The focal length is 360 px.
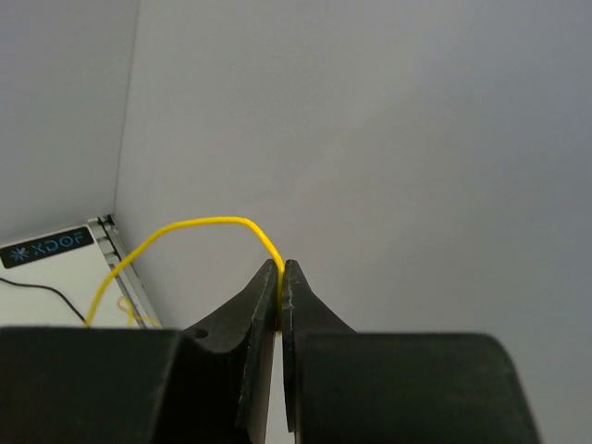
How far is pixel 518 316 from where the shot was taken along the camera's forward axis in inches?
6.38

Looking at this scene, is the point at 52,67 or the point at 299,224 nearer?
the point at 299,224

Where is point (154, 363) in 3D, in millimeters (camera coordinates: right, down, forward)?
(-13, 12, 33)

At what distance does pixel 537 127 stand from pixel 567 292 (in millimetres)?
67

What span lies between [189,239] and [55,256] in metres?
0.248

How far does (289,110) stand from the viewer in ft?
0.752

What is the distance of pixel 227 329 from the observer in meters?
0.077

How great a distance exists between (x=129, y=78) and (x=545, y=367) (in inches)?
17.04

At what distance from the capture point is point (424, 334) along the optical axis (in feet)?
0.117

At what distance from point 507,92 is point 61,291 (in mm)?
547

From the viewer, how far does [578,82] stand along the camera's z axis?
0.405ft

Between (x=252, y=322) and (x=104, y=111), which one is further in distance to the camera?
(x=104, y=111)

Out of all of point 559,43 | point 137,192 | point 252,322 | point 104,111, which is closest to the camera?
point 252,322

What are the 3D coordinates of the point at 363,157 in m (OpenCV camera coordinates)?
(0.037, -0.038, 0.199)

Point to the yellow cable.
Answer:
[196,221]

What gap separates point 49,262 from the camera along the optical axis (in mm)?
498

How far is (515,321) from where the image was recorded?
0.536 feet

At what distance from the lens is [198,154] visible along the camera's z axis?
329 millimetres
